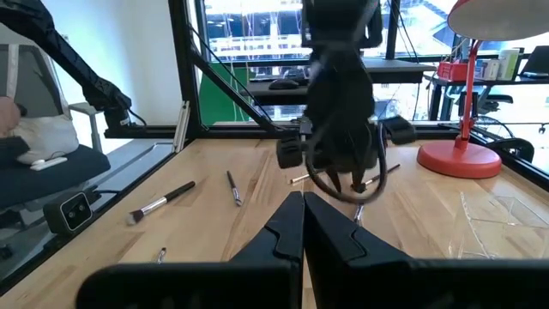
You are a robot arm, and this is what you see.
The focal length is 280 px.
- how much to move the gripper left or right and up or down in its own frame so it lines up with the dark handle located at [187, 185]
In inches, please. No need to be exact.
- Move 7 inches to the left and 7 inches down.
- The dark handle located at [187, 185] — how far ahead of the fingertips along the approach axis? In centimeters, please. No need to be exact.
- That'd be 36 centimeters.
